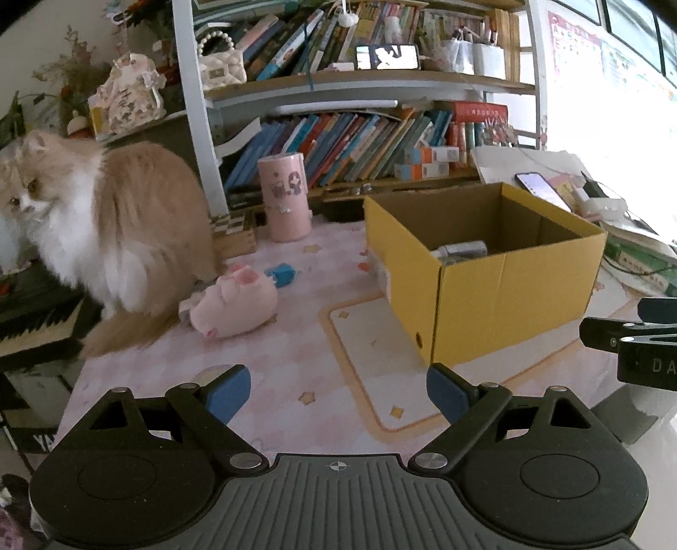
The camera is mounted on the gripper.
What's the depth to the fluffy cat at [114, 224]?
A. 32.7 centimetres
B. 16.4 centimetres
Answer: A. 32.7 centimetres
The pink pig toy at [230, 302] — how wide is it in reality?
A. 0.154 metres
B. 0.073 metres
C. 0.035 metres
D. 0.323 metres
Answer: B. 0.073 metres
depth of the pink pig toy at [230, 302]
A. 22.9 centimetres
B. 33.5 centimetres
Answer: B. 33.5 centimetres
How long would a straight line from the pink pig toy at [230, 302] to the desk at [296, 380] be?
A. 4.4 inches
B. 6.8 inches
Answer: A. 4.4 inches
